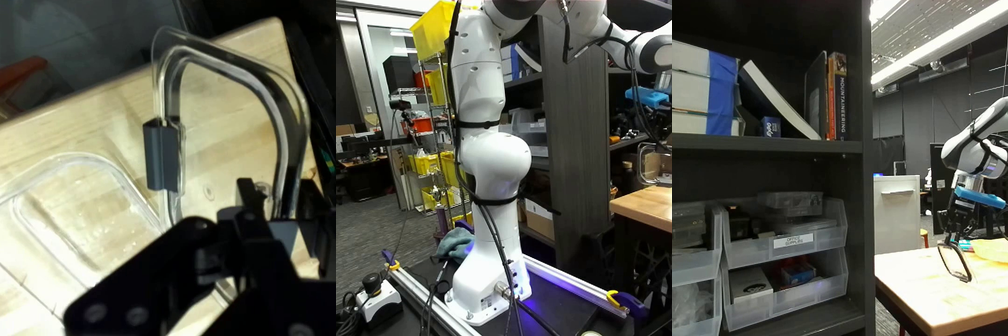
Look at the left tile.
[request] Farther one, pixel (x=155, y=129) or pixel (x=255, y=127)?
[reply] Pixel (x=255, y=127) is further away.
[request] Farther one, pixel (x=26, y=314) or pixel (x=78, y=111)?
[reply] Pixel (x=26, y=314) is further away.
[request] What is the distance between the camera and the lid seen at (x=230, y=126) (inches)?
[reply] 13.9 in from the camera.
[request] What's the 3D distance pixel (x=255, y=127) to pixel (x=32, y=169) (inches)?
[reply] 8.8 in
